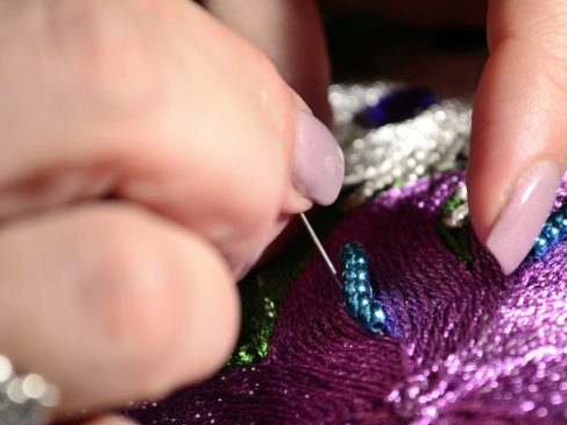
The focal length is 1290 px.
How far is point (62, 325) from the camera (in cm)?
9.7
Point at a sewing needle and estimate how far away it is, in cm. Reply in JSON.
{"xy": [320, 247], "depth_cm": 12.9}
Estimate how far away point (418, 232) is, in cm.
13.6
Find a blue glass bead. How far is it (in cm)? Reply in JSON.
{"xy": [397, 107], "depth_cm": 16.9}
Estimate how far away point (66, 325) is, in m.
0.097
